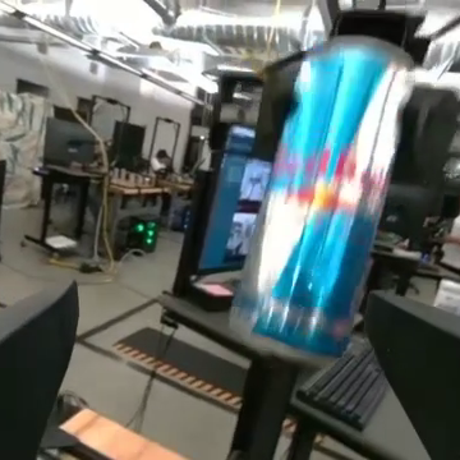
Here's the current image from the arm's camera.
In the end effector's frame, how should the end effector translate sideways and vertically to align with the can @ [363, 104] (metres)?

Move the gripper 0.074 metres to the right and 0.047 metres up.

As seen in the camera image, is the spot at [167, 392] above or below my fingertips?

In the camera image, the spot at [167, 392] is below the fingertips.

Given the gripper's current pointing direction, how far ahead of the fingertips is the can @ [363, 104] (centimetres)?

Something like 10.7 centimetres.

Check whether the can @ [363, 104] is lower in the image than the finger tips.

No.

